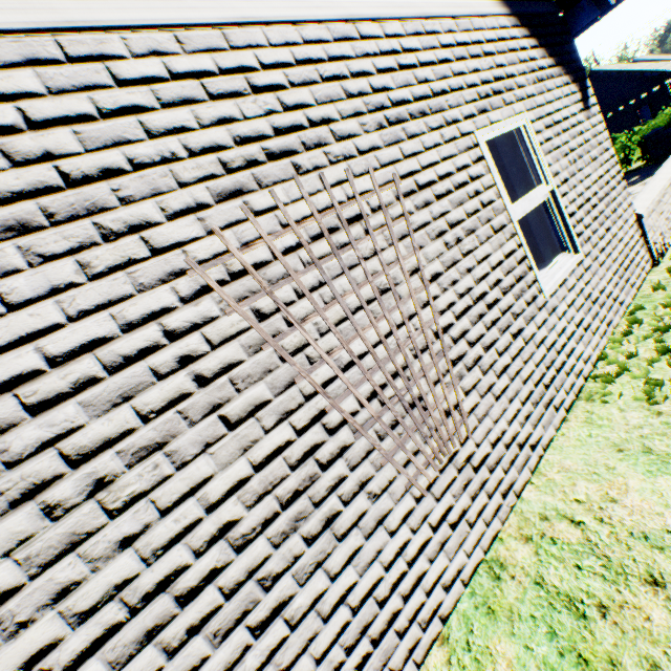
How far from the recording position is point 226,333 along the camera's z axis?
5.10 feet

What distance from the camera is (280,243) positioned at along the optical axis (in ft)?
5.76

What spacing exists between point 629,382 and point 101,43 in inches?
171

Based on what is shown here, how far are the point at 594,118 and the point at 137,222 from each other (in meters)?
5.60

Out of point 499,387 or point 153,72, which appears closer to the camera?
point 153,72

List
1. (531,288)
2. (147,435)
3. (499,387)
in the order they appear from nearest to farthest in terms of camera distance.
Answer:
(147,435)
(499,387)
(531,288)

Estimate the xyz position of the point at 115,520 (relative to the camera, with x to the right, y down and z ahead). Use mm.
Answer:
(-821, 692, 1254)

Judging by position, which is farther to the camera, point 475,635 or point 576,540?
point 576,540

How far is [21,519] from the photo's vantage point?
3.69ft

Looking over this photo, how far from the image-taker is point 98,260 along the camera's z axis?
4.36 ft

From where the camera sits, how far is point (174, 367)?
1.42 meters

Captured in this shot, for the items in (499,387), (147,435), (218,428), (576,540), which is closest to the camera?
(147,435)

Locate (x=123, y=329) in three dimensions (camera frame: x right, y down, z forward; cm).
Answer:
(-85, -2, 134)

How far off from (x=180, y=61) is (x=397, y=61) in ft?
5.27

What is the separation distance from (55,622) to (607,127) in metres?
49.7

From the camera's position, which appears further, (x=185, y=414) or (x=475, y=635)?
(x=475, y=635)

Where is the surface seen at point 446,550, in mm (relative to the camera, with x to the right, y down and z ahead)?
(686, 1337, 2082)

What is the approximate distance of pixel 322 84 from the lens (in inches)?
80.3

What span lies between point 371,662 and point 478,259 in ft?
8.62

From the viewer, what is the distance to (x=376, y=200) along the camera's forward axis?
215 centimetres

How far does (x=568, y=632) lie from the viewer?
1.67 meters

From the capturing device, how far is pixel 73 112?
1350mm

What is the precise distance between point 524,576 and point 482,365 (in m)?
1.32
